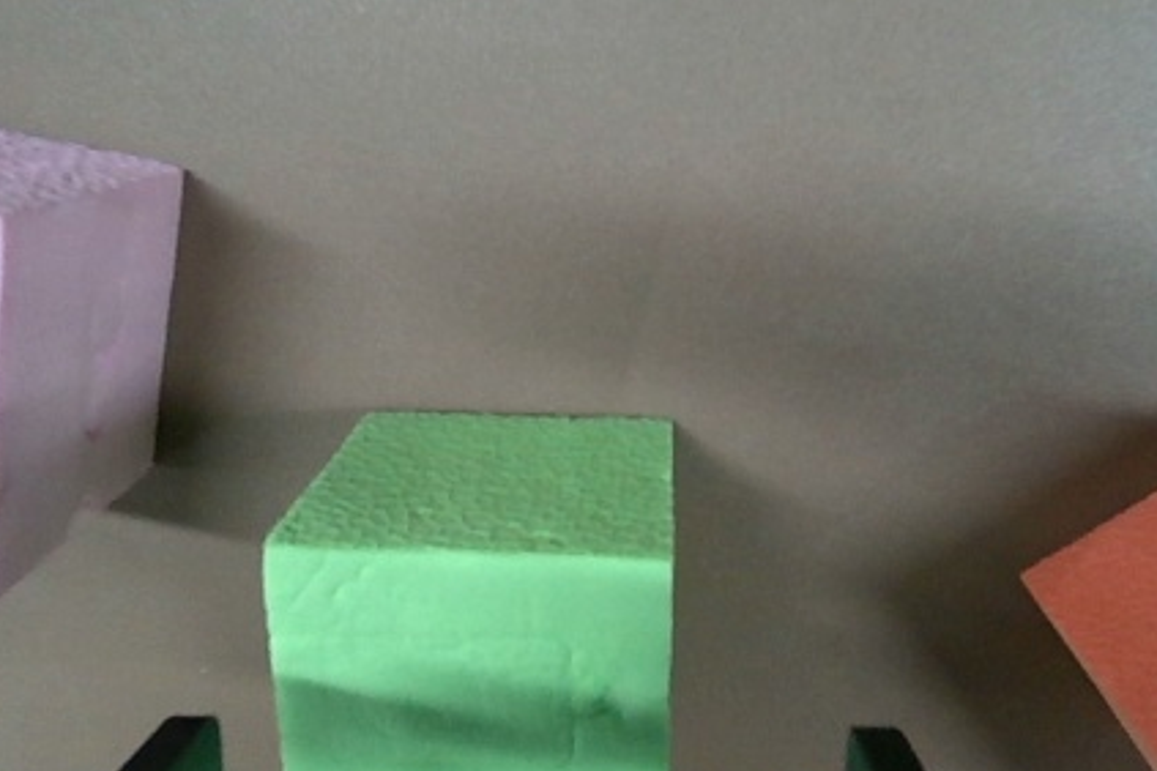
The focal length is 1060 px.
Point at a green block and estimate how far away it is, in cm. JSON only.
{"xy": [469, 580], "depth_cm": 15.5}
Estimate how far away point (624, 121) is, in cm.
19.2
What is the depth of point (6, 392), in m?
0.15
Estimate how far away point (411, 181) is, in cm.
19.6
